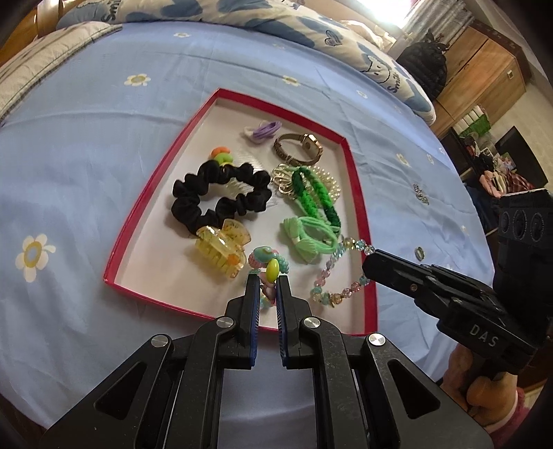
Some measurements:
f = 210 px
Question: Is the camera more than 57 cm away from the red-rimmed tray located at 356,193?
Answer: no

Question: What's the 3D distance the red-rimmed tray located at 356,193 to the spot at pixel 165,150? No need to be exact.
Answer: 23 cm

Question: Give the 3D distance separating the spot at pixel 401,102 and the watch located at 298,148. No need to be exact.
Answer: 94 cm

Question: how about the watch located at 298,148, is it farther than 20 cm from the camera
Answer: yes

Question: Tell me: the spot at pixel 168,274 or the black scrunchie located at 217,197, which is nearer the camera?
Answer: the spot at pixel 168,274

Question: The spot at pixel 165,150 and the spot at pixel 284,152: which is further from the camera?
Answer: the spot at pixel 284,152

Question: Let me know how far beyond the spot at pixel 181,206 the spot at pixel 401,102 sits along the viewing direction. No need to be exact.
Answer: 61 cm

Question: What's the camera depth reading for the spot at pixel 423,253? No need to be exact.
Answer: 29 cm

